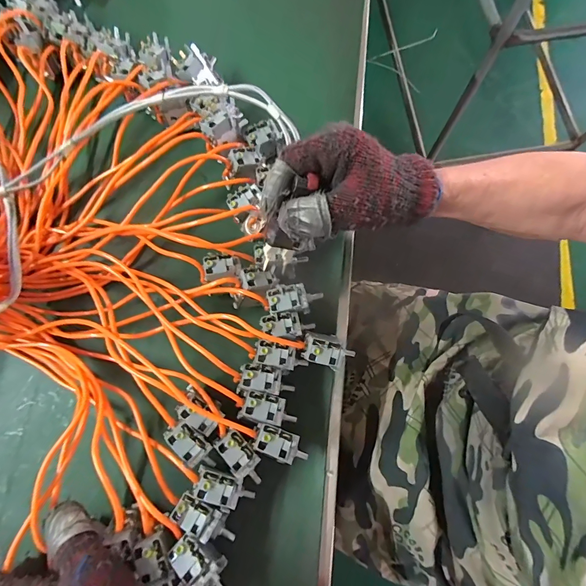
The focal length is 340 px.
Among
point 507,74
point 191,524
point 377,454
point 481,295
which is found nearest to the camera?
point 191,524

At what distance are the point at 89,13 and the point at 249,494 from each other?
0.648 meters

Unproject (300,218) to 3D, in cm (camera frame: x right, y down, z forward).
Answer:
(0.6, -5.7, 25.8)

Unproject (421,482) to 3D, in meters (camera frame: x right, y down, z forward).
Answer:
(0.137, 0.202, 0.363)

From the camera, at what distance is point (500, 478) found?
1.045 feet

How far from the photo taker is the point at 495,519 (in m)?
0.321

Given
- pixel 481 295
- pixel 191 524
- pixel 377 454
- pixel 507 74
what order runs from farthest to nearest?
pixel 507 74
pixel 481 295
pixel 377 454
pixel 191 524

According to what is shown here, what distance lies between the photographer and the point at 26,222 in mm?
387

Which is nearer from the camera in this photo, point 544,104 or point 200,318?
point 200,318

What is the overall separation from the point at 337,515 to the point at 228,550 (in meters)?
0.149

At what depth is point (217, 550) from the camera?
30.8cm

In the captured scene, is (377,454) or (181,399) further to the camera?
(377,454)

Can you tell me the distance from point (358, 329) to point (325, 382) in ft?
0.446

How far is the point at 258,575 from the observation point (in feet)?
1.028

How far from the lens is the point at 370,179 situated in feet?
0.854

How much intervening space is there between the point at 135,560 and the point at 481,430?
13.49 inches

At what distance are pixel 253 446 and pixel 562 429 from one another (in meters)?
0.234

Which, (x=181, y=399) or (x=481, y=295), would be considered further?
(x=481, y=295)

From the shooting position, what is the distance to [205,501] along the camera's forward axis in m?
0.288

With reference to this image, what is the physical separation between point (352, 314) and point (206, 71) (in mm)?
362

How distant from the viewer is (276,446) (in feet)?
0.990

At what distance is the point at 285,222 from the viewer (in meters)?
0.261

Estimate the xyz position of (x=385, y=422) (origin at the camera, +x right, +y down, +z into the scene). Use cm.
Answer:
(10.8, 15.2, 39.8)
